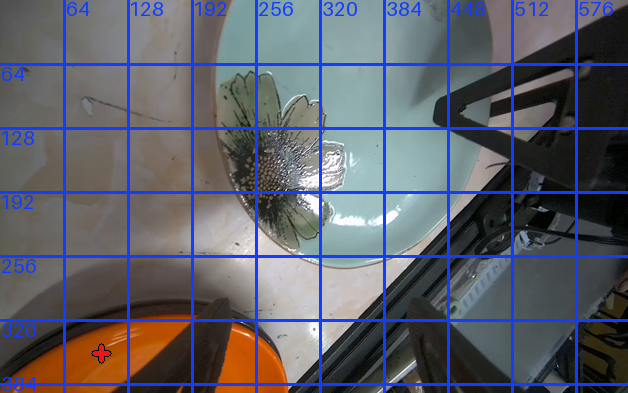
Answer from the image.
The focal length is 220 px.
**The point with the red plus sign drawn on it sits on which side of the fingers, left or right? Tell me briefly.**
Left.

